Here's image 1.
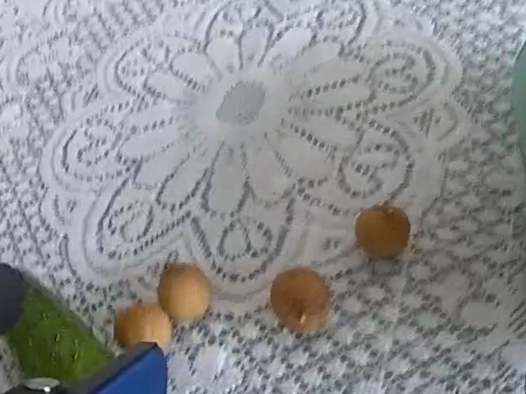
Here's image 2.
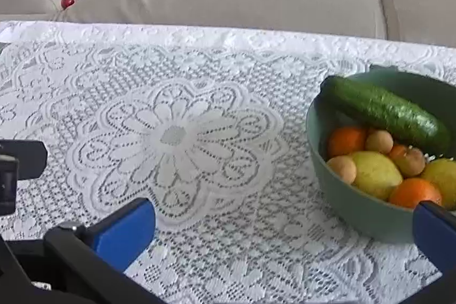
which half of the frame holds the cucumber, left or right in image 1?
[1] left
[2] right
[1]

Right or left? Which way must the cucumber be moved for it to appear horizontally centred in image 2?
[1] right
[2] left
[2]

